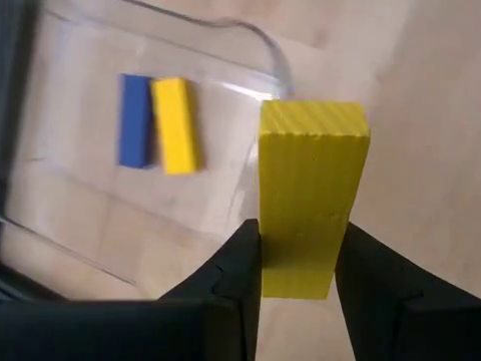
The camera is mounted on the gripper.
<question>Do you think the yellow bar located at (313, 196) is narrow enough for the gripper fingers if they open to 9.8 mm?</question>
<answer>No.</answer>
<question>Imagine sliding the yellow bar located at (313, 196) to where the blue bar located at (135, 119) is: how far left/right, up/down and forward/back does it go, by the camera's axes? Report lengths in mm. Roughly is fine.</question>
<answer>Left by 116 mm, up by 54 mm, forward by 183 mm.</answer>
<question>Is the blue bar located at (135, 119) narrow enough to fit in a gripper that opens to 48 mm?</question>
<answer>Yes.</answer>
